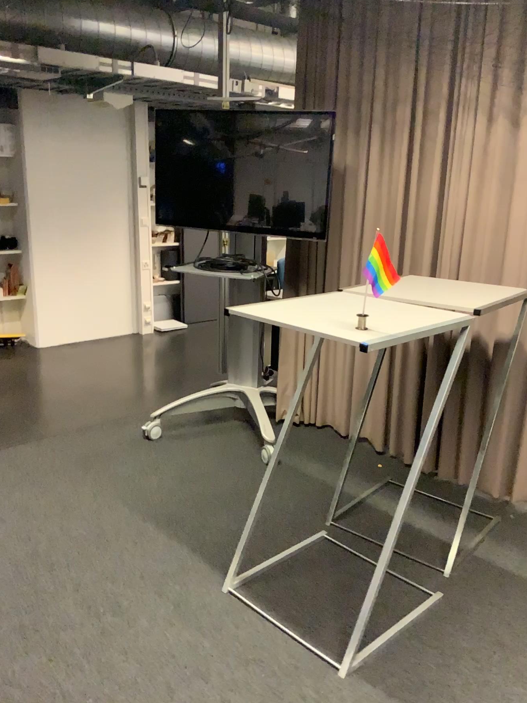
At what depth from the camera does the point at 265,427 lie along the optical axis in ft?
11.2

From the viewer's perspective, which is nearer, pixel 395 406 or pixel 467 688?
pixel 467 688

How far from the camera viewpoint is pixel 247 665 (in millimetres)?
2040

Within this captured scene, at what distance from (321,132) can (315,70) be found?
0.50 meters

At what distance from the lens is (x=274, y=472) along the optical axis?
3397 mm

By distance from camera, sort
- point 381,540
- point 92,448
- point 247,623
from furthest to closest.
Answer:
1. point 92,448
2. point 381,540
3. point 247,623

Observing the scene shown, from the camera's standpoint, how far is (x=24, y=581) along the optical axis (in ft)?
7.91

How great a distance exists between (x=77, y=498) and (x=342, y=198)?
7.22 ft

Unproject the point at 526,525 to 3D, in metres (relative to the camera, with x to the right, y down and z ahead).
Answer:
(1.22, 0.81, 2.92)

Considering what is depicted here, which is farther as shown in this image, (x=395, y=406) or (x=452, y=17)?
(x=395, y=406)

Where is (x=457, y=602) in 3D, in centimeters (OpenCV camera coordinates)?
(73, 95, 237)

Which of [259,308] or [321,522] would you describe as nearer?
[259,308]

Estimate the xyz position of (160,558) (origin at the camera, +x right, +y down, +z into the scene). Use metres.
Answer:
(-0.42, 0.85, 2.59)

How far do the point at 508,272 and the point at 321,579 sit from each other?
5.30 feet

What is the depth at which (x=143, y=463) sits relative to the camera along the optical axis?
3.45 meters

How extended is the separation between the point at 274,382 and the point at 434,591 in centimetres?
183

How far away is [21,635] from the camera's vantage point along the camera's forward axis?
2130mm

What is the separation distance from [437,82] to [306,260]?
120 centimetres

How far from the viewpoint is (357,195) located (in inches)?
141

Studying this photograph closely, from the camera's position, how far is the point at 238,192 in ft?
11.7

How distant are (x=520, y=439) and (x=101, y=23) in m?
3.58

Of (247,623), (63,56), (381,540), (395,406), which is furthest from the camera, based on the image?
(63,56)

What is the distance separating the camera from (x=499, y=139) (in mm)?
2856
